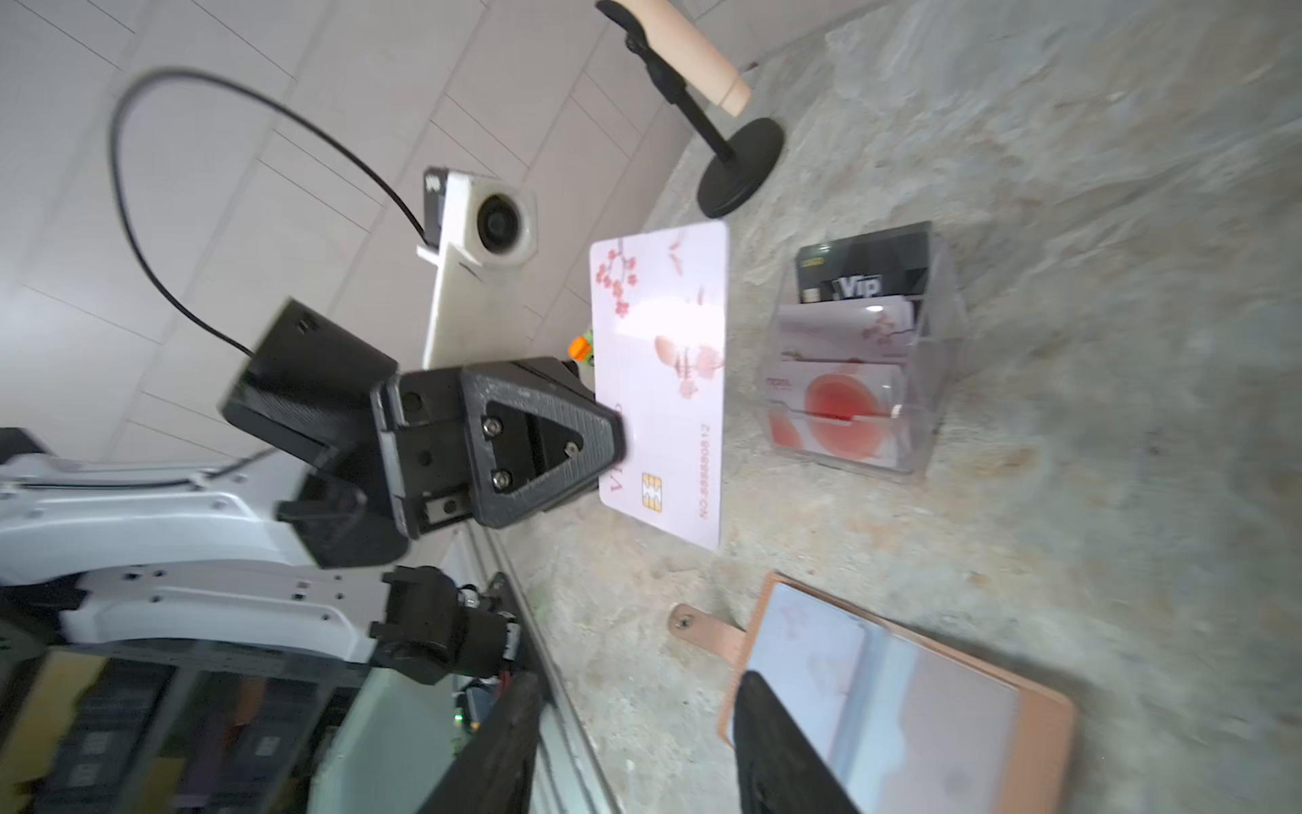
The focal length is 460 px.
Camera-to-pink VIP credit card at (x=658, y=275) range? (Unit: centimeters) Just the number. 14.1
How long is the pink VIP credit card at (x=658, y=275), measured along its longest visible side? (Unit: centimeters) Just the number. 9.2
